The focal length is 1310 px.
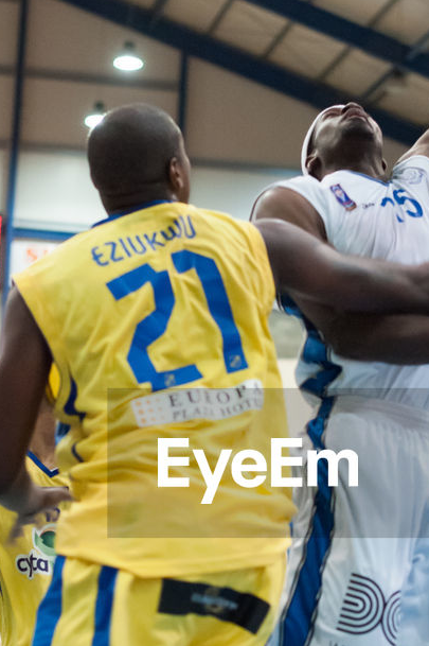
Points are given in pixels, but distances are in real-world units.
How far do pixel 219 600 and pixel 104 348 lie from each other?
1.29 feet

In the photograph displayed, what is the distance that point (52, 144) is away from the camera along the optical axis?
20.1 m

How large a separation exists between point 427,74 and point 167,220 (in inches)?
675

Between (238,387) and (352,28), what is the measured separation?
1739 cm

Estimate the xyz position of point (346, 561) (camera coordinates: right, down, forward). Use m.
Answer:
(0.25, 0.45, 2.46)

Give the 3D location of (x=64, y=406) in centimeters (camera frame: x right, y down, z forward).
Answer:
(-22, 12, 191)

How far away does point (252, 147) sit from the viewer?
20.7 metres

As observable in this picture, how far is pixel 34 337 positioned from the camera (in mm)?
1872

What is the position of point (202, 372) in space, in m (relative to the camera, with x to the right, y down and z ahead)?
(-0.02, 0.07, 1.88)

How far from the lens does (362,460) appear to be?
99.3 inches

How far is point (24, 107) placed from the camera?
20208 millimetres

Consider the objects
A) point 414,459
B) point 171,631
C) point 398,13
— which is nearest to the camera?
point 171,631

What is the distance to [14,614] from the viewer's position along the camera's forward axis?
105 inches

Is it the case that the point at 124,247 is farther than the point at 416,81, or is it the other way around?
the point at 416,81

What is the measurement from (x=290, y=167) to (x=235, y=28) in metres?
2.22

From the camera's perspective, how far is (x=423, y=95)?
19.7 m

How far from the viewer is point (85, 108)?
2033 cm

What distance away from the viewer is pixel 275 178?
1978 cm

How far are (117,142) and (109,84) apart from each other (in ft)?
62.0

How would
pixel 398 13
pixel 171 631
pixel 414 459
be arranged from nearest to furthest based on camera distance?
pixel 171 631, pixel 414 459, pixel 398 13

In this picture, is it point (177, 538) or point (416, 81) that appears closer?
point (177, 538)

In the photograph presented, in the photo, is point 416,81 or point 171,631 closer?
point 171,631

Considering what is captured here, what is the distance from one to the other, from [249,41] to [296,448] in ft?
61.1
